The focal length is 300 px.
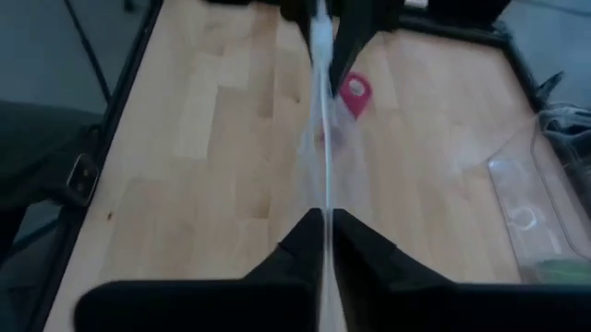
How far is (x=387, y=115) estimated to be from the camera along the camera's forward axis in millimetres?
502

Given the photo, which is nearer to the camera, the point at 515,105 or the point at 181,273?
the point at 181,273

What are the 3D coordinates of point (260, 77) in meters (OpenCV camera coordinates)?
(-0.061, -0.145, 0.486)

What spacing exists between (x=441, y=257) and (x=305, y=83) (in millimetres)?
332

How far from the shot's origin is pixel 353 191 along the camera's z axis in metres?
0.42

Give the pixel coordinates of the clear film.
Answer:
[325,138]

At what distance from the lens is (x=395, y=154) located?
46.3 cm

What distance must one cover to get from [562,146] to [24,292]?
0.80 m

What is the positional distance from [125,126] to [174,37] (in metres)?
0.19

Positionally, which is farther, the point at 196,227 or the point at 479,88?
the point at 479,88

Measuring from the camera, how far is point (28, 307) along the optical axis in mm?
277

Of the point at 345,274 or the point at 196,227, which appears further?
the point at 196,227

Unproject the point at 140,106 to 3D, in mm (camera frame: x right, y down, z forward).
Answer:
(-220, -85, 416)

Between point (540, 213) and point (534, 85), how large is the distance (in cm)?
30.0

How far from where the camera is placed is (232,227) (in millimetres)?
358

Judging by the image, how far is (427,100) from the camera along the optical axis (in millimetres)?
540

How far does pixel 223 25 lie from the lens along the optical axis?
1.741 ft

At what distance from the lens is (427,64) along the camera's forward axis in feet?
1.95
